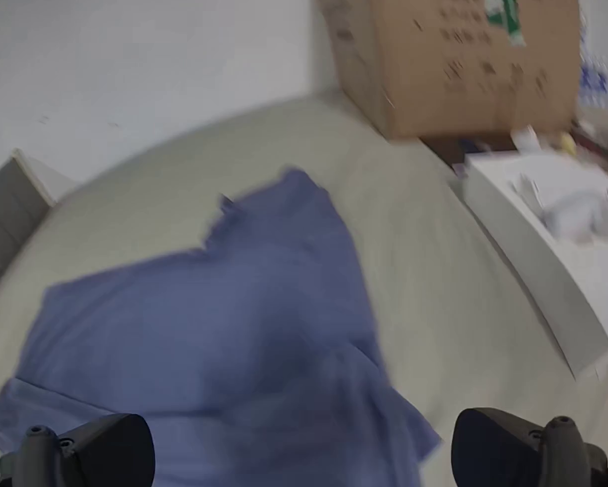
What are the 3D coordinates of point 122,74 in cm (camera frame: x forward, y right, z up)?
(85.1, -69.4, 69.3)

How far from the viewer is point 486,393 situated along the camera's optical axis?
0.605 feet

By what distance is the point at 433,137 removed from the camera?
1.740 ft

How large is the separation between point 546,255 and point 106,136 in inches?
56.39

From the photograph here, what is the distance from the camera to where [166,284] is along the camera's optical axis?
1.171 ft

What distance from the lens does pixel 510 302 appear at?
9.47 inches

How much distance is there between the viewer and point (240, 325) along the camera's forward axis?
0.278 metres

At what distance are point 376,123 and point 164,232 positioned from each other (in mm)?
507

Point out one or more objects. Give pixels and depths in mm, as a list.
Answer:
- shirt (232,341): 265 mm

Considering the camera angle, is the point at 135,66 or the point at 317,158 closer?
the point at 317,158

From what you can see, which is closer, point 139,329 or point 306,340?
point 306,340

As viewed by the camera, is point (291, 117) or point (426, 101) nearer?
point (426, 101)

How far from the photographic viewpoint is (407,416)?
176mm

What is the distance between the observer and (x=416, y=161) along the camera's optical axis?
0.468 m

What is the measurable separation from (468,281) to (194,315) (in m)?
0.309

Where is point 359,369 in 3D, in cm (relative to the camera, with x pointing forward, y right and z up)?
(21.4, 4.6, -10.3)

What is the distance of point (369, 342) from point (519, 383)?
148 mm

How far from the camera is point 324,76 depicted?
975 mm
